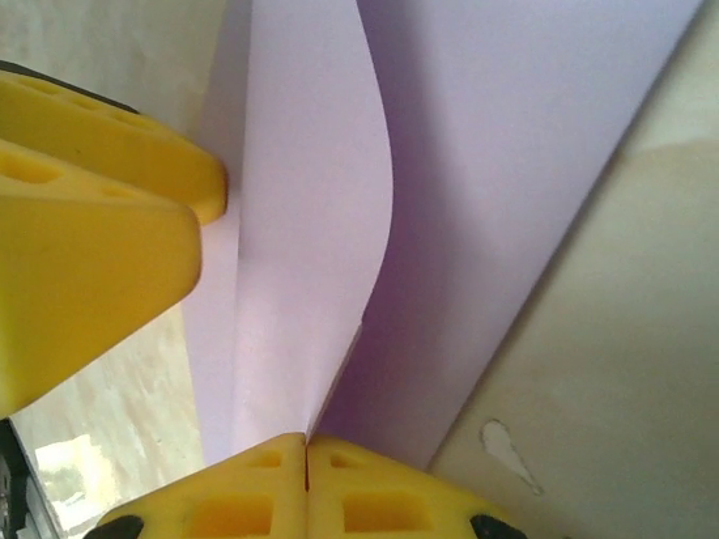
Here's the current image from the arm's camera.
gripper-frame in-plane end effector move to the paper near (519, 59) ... 3.0 centimetres right; 6.7 centimetres up
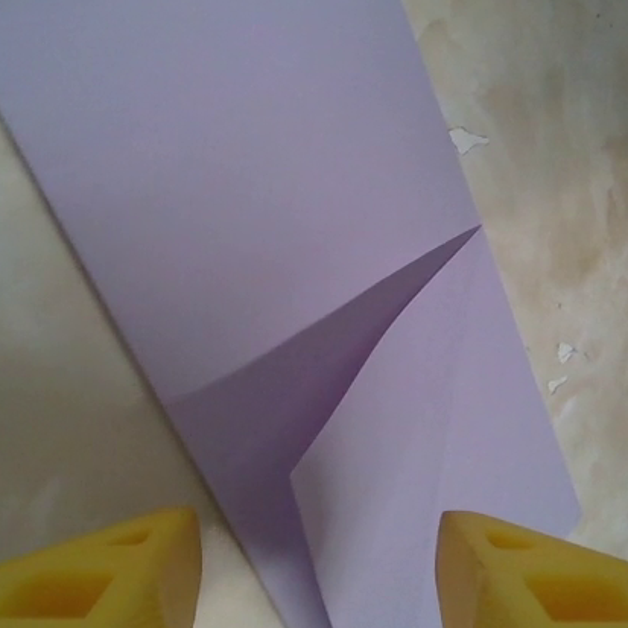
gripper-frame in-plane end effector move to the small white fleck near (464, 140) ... 3.8 centimetres right; 4.6 centimetres up
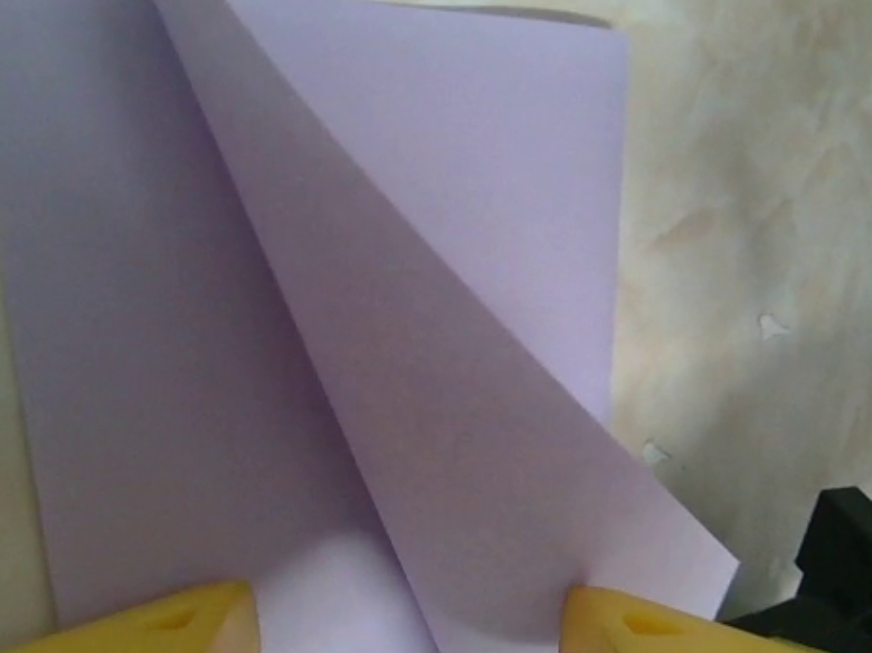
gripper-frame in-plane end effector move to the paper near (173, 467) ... 2.8 centimetres left; 2.1 centimetres up
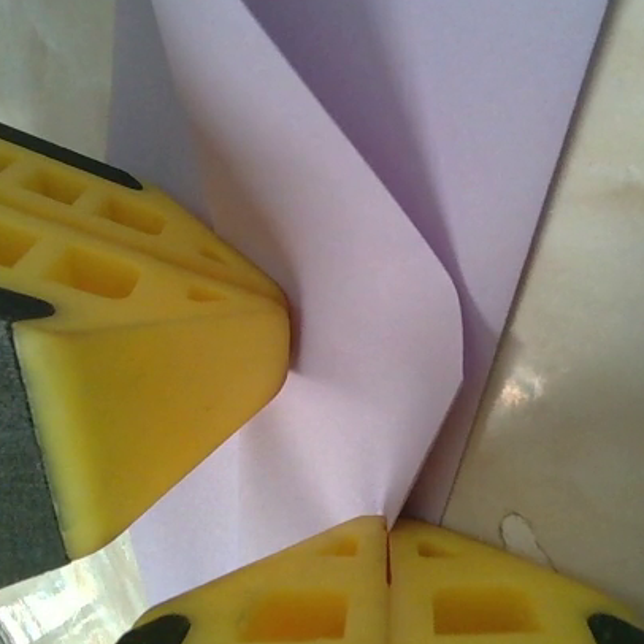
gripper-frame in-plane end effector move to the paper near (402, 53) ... 0.2 centimetres right; 6.8 centimetres up
